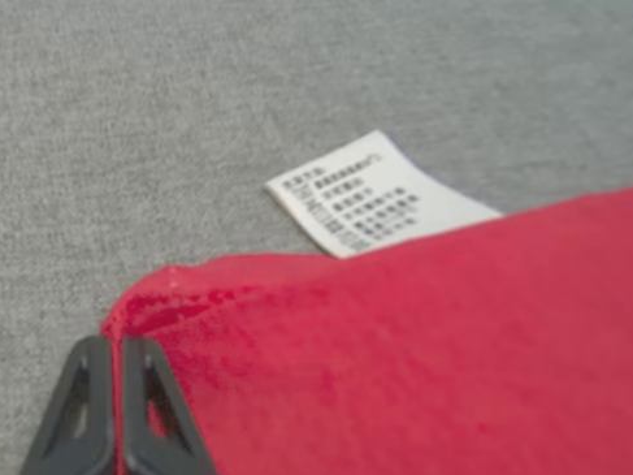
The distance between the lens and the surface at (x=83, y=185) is 4.5 in.
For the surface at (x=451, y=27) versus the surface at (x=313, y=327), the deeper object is the surface at (x=451, y=27).
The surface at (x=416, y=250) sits 4.7 in from the camera.
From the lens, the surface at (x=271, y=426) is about 3.6 in away.
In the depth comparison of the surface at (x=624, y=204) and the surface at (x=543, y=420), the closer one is the surface at (x=543, y=420).
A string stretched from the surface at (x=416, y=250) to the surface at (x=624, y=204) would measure 1.7 in.
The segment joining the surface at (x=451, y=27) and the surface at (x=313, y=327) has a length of 3.9 in.
